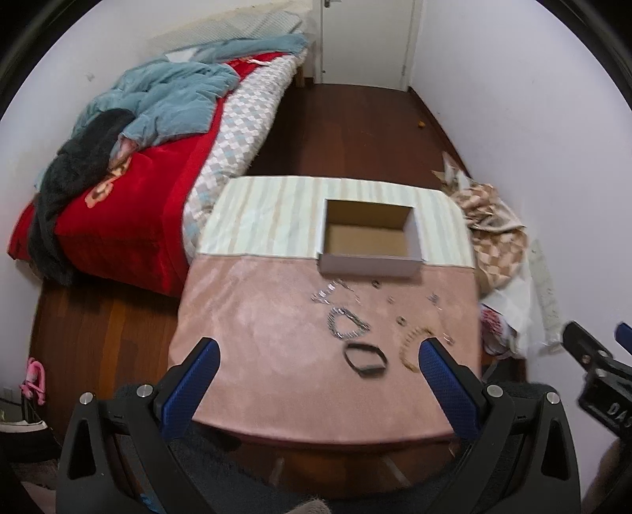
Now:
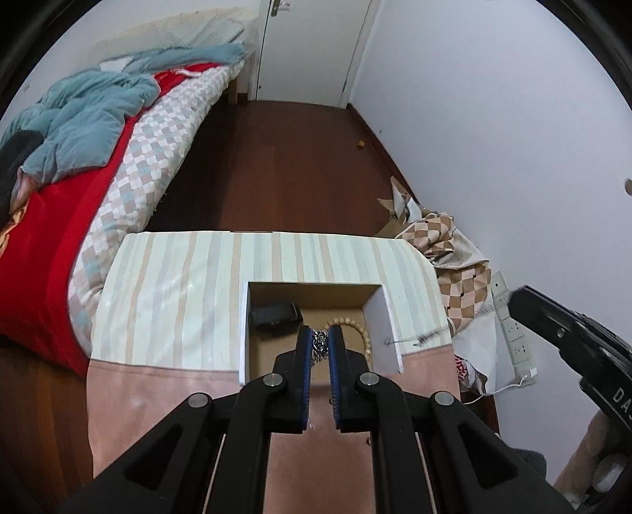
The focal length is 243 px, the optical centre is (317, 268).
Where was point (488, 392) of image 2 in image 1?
[520, 352]
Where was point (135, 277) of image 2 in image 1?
[240, 202]
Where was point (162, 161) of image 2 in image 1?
[253, 131]
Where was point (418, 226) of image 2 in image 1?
[463, 193]
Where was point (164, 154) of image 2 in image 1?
[253, 126]
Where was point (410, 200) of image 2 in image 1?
[459, 172]
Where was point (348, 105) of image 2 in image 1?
[409, 88]
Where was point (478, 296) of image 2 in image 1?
[514, 258]
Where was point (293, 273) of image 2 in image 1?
[355, 199]
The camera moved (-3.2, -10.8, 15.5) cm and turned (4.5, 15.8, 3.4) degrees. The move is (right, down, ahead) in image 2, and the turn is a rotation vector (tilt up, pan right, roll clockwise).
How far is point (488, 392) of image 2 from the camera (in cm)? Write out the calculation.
In image 1: (520, 352)
Lens distortion: too large to triangulate
Estimated depth ≈ 56.7 cm
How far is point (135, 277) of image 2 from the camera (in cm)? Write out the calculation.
In image 1: (240, 202)
Lens distortion: too large to triangulate
Estimated depth ≈ 29.8 cm
